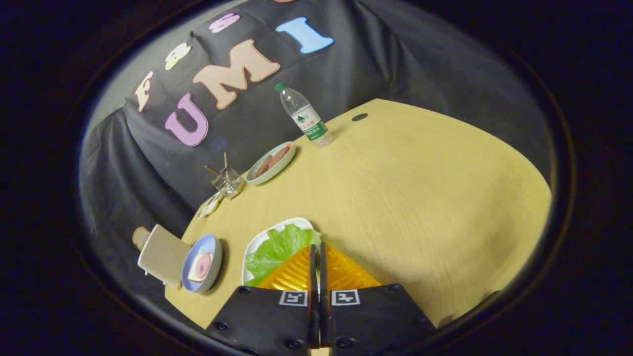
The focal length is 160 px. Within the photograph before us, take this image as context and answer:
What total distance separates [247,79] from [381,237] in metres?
0.859

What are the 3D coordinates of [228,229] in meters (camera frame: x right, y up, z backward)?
(-0.247, -0.138, -0.374)

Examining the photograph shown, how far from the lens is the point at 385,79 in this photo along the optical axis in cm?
55.7

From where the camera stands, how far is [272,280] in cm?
8.6

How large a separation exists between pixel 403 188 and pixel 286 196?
23.7 cm

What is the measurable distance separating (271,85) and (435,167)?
75.9 cm

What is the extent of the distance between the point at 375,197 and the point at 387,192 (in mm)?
19

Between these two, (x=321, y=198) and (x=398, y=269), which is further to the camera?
(x=321, y=198)

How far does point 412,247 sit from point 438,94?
35.44 inches

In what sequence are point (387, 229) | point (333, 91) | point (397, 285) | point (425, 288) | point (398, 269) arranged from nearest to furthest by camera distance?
point (397, 285), point (425, 288), point (398, 269), point (387, 229), point (333, 91)

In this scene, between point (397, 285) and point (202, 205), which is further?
point (202, 205)

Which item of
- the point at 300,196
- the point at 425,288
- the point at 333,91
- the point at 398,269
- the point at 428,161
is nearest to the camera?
the point at 425,288

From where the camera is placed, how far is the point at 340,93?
0.615 m

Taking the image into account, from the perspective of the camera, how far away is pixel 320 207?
25.3 centimetres

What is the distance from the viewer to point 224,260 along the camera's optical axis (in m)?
0.269

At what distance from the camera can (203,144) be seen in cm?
72.1

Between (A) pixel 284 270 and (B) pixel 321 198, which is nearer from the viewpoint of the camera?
(A) pixel 284 270

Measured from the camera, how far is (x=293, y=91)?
35.4cm

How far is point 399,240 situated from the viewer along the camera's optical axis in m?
0.142

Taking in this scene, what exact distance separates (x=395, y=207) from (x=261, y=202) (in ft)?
1.032

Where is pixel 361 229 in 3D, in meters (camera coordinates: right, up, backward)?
(0.049, -0.061, -0.179)

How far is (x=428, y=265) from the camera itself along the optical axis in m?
0.102

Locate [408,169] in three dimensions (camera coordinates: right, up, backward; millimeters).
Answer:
(127, 24, -208)
